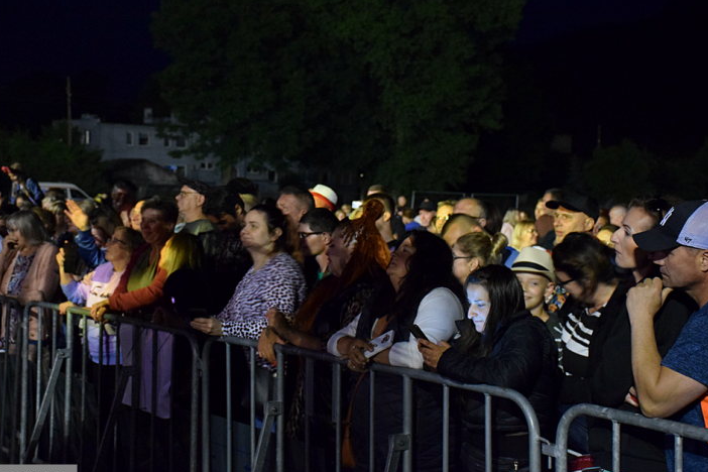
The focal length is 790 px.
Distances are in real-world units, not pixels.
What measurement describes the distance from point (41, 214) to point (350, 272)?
512 centimetres

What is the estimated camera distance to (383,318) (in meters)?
3.95

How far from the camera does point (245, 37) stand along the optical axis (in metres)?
36.2

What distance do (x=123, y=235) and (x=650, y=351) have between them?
14.2ft

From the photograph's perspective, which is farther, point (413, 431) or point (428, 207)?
point (428, 207)

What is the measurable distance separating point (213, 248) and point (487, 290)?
277 cm

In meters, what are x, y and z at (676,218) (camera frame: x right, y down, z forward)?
(1.16, -0.06, 2.85)

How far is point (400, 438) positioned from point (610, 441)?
878 millimetres

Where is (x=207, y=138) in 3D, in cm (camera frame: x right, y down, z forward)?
(-718, -476, 3840)

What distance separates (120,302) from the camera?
518 centimetres

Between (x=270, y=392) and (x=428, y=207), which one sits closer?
(x=270, y=392)

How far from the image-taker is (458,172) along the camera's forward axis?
37710 mm

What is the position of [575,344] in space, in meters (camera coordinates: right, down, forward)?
(1.04, 0.51, 3.71)

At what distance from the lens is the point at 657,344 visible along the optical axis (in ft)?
10.3

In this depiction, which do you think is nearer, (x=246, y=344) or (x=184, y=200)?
(x=246, y=344)

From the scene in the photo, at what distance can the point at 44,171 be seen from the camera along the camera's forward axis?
154 ft

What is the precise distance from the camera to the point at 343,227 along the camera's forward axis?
4593mm

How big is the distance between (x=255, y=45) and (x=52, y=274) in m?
31.3

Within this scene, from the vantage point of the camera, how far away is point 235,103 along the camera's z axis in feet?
121

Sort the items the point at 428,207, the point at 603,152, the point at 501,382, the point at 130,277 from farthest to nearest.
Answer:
the point at 603,152
the point at 428,207
the point at 130,277
the point at 501,382

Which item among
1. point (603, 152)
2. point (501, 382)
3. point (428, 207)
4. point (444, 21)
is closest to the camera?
point (501, 382)

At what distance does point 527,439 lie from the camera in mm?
3397

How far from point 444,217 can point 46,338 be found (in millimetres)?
5276
